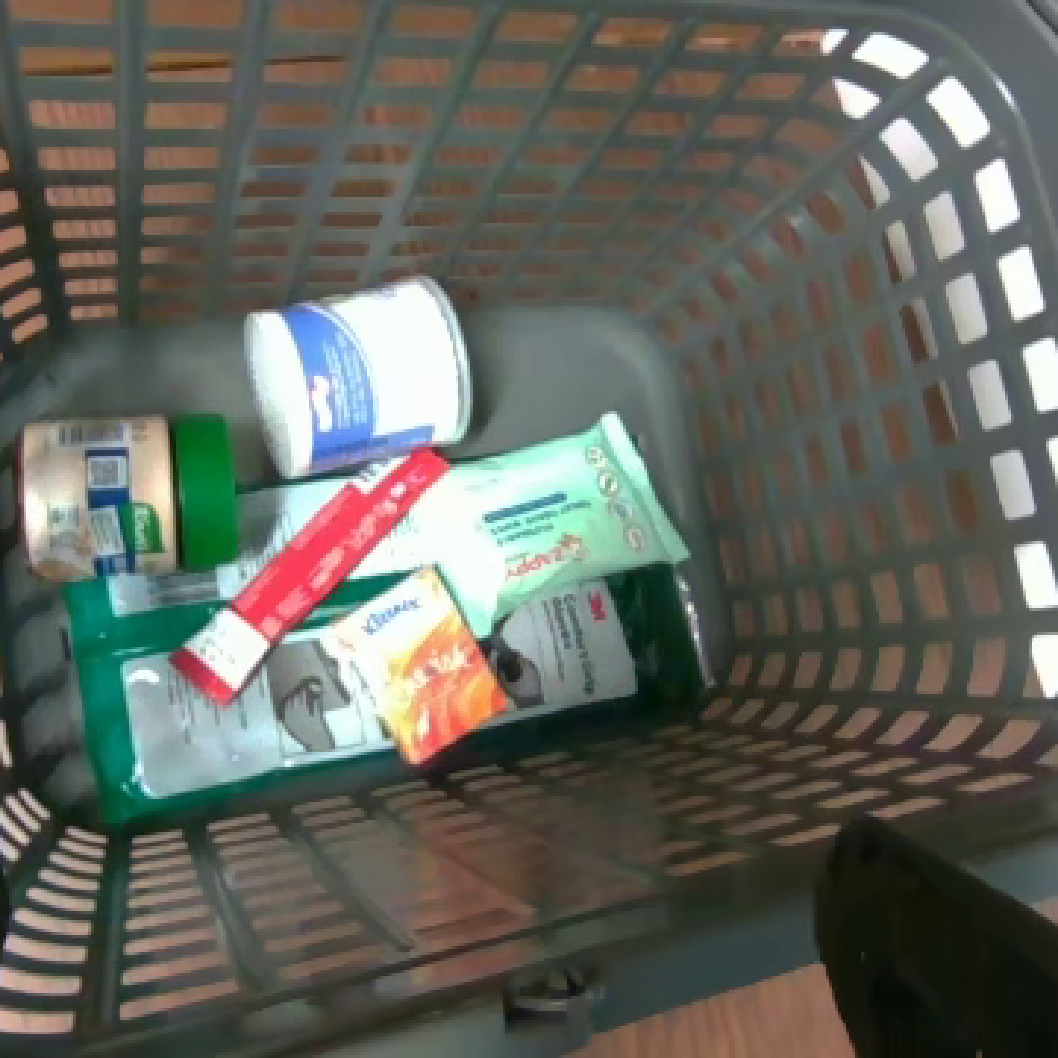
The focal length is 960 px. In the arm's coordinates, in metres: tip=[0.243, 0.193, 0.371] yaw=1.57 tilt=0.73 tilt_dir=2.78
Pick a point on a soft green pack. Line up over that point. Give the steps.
Soft green pack: pixel (551, 518)
Spot straight below the gripper: (164, 767)
Error right in the picture ≈ 0.174 m
Error up in the picture ≈ 0.120 m
Picture right, in the arm's axes = (cos(yaw), sin(yaw)) = (cos(1.57), sin(1.57)) = (0.001, 1.000)
Picture up, in the arm's axes = (-sin(yaw), cos(yaw)) = (-1.000, 0.001)
Move = error right × picture right + error up × picture up = 0.174 × (0.001, 1.000) + 0.120 × (-1.000, 0.001) = (-0.120, 0.174) m
Target = tip + move = (0.243, 0.193) + (-0.120, 0.174) = (0.123, 0.367) m
Distance to move = √((-0.120)² + 0.174²) = 0.211 m
Already lined up (within 0.02 m)? 0.211 ≥ 0.02, so no
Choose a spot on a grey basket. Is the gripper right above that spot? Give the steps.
Grey basket: pixel (792, 221)
Spot straight below the gripper: (164, 767)
Error right in the picture ≈ 0.250 m
Error up in the picture ≈ 0.243 m
Picture right, in the arm's axes = (cos(yaw), sin(yaw)) = (cos(1.57), sin(1.57)) = (0.001, 1.000)
Picture up, in the arm's axes = (-sin(yaw), cos(yaw)) = (-1.000, 0.001)
Move = error right × picture right + error up × picture up = 0.250 × (0.001, 1.000) + 0.243 × (-1.000, 0.001) = (-0.243, 0.250) m
Target = tip + move = (0.243, 0.193) + (-0.243, 0.250) = (0.000, 0.443) m
Distance to move = √((-0.243)² + 0.250²) = 0.349 m
Lined up (within 0.02 m)? 0.349 ≥ 0.02, so no
